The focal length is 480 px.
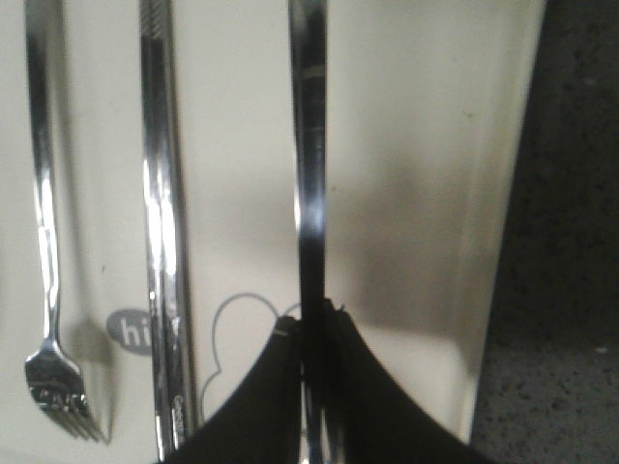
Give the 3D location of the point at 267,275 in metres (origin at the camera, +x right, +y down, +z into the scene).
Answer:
(-0.013, 0.018, 0.158)

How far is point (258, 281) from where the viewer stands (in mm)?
159

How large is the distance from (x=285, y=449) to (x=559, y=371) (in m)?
0.113

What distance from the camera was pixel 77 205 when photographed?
0.169 meters

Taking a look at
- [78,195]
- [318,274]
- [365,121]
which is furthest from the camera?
[78,195]

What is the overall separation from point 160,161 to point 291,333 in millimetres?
83

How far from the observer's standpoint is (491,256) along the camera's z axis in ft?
0.458

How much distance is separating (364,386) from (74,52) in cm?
14.0

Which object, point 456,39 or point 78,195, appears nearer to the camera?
point 456,39

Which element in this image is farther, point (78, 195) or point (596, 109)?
point (78, 195)

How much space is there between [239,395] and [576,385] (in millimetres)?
114

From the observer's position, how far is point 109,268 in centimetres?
17.2

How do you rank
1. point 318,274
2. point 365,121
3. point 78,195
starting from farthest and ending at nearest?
point 78,195, point 365,121, point 318,274

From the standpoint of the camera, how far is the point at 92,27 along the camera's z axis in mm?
152

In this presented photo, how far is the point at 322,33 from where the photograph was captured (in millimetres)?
99

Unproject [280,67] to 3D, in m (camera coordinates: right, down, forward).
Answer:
(-0.008, -0.045, 0.141)

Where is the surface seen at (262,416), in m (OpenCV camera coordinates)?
(-0.007, 0.030, 0.073)

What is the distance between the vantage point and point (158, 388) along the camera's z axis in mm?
177

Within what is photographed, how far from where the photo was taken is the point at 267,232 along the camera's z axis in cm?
15.4

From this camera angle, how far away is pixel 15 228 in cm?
17.7

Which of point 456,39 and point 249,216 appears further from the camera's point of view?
point 249,216

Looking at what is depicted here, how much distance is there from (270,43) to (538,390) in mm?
132

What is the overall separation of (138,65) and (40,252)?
0.080m
